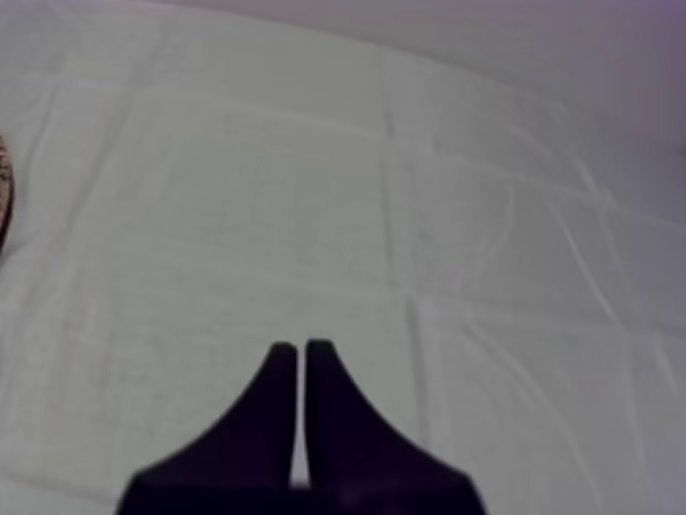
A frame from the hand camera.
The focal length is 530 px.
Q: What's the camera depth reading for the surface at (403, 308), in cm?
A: about 35.2 cm
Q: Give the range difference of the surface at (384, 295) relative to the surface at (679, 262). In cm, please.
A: about -13.2 cm
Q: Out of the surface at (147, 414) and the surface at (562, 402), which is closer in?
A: the surface at (147, 414)
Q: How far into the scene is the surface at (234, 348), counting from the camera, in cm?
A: about 29.6 cm
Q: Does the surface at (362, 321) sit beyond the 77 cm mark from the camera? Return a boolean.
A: false
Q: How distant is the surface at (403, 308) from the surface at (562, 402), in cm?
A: about 12.8 cm
